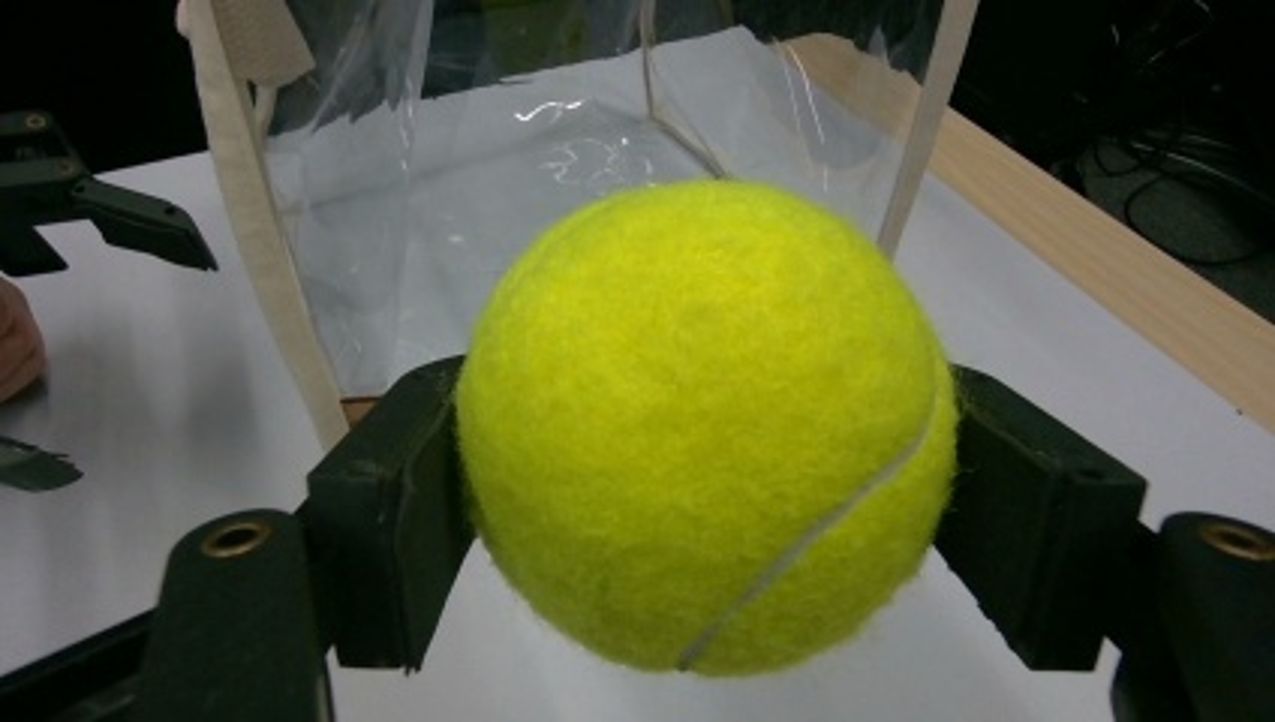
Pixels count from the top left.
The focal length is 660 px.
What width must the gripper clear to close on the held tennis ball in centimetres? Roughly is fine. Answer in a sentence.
Width-wise, the held tennis ball comes in at 6 centimeters.
